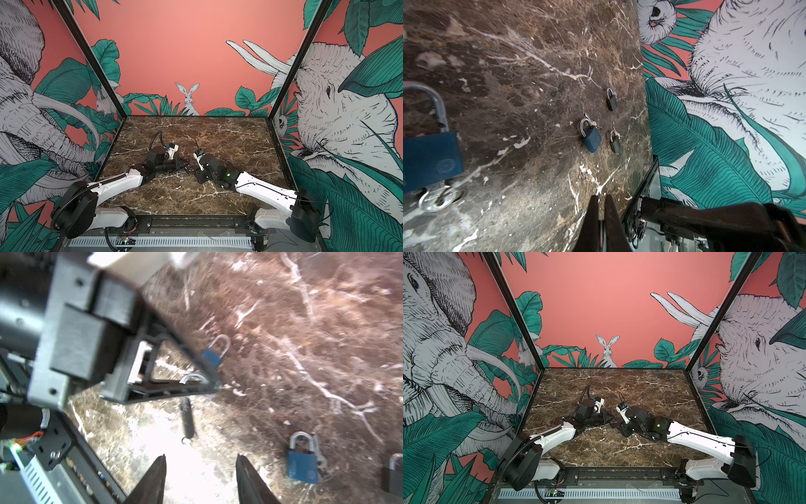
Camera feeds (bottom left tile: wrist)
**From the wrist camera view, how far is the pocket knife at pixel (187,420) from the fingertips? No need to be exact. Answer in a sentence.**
The straight-line distance between the gripper tips and the pocket knife at pixel (187,420) is 6 inches.

